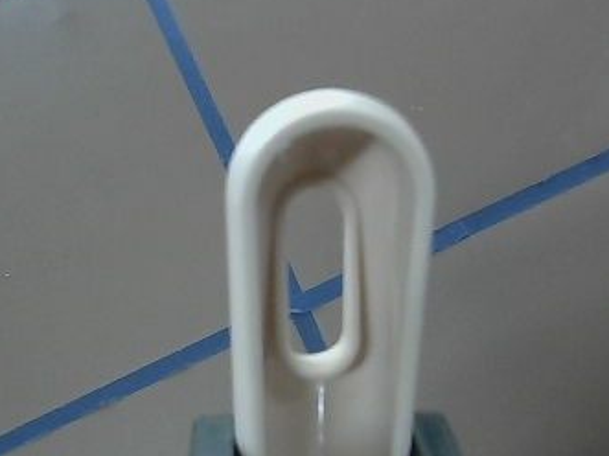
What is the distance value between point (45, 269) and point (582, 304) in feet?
0.86

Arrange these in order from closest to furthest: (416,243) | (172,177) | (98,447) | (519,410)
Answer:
(416,243) → (519,410) → (98,447) → (172,177)

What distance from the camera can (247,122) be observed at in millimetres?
441

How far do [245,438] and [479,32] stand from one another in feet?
1.09

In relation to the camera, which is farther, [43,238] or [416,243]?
[43,238]

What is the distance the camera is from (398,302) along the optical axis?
0.14 m

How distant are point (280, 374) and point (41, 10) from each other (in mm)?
391

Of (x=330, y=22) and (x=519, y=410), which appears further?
(x=330, y=22)

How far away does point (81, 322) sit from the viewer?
43.0cm

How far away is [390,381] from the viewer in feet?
0.47

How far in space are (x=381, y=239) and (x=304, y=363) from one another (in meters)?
0.03

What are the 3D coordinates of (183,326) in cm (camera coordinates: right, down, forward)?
(-6.0, 4.9, 42.0)

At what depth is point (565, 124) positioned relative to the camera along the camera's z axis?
412 mm

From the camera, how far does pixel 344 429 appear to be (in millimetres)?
150

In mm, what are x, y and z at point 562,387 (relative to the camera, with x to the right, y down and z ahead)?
(113, 70, 383)

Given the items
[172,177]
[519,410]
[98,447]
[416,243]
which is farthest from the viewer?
[172,177]

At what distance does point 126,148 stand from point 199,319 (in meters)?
0.10

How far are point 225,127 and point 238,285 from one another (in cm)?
31.5

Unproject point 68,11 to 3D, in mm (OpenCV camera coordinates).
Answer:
(-131, -120, 476)

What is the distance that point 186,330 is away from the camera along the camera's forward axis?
16.51 inches

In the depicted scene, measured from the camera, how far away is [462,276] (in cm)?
40.2

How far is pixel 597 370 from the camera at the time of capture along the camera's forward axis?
382mm

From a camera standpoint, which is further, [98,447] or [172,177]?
[172,177]
